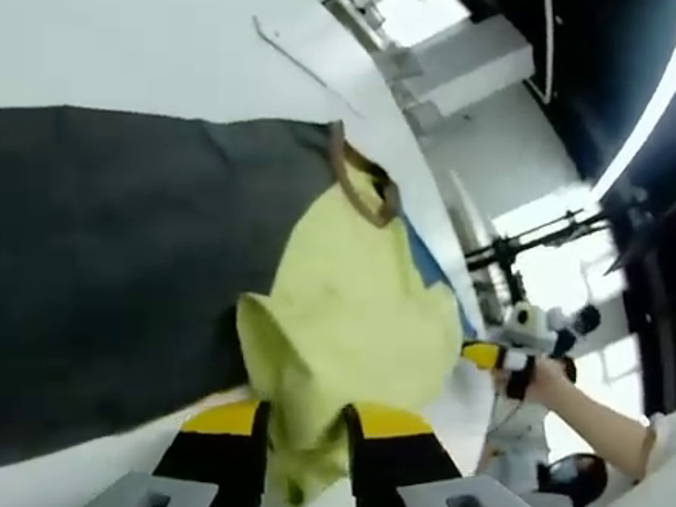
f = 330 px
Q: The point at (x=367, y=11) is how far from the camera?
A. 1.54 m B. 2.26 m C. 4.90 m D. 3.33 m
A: D
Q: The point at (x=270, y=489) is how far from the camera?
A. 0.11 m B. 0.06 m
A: A
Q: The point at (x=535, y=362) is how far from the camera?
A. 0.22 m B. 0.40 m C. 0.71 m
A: B
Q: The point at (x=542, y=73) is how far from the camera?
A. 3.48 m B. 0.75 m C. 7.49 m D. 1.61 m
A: A
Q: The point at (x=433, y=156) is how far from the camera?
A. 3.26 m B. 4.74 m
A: B
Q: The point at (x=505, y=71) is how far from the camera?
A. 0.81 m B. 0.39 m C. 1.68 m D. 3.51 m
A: D
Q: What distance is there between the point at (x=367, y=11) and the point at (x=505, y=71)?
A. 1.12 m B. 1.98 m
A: B
